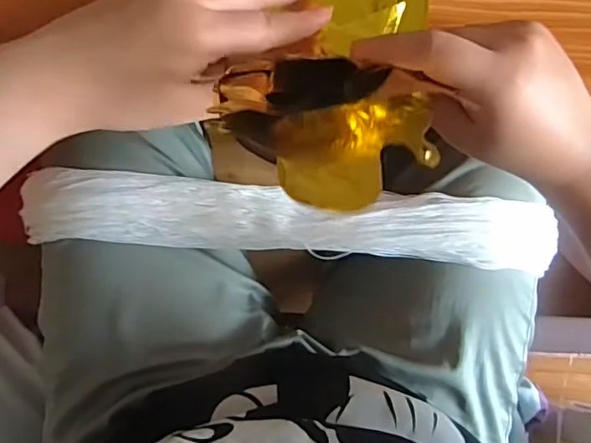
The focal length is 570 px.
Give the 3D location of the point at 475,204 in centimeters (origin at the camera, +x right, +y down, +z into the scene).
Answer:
(16.5, -1.6, 52.0)

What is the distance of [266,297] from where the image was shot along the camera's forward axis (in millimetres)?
594

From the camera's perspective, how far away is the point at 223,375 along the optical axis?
1.585ft

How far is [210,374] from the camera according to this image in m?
0.486

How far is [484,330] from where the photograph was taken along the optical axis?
519 mm

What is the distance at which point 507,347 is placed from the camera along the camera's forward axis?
0.527 m

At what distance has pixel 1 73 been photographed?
287 millimetres

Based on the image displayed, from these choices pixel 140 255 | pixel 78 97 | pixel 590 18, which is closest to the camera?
pixel 78 97

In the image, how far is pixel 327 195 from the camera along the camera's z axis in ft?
0.720

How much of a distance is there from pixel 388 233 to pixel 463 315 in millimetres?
102

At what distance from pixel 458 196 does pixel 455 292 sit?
0.092 metres

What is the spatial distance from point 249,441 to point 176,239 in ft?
0.700

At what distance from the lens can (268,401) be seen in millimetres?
437

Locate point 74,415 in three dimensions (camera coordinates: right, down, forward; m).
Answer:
(-0.189, 0.167, 0.487)

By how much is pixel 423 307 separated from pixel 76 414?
321 millimetres

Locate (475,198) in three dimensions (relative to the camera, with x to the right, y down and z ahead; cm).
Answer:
(16.7, -2.1, 52.6)

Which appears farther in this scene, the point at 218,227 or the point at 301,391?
the point at 218,227

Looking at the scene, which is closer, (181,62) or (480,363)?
(181,62)

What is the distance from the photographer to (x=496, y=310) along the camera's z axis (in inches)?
20.68

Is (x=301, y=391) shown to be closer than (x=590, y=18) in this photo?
No

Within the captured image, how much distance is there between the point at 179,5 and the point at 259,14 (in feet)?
0.138

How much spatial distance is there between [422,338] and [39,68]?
384 mm

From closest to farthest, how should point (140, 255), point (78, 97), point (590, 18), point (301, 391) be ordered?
point (78, 97) < point (590, 18) < point (301, 391) < point (140, 255)
